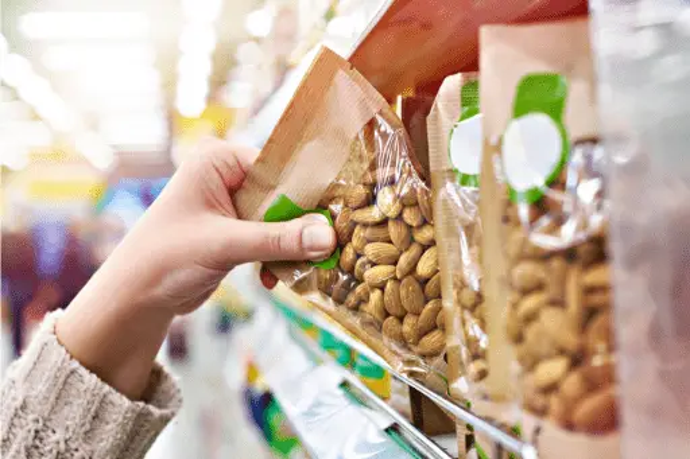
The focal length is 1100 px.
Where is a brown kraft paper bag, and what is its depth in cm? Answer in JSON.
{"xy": [361, 210], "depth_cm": 70.5}
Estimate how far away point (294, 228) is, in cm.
73.7
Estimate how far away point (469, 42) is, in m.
0.724
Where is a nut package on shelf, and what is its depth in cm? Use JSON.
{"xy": [549, 225], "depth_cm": 49.6}
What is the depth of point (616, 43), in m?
0.459
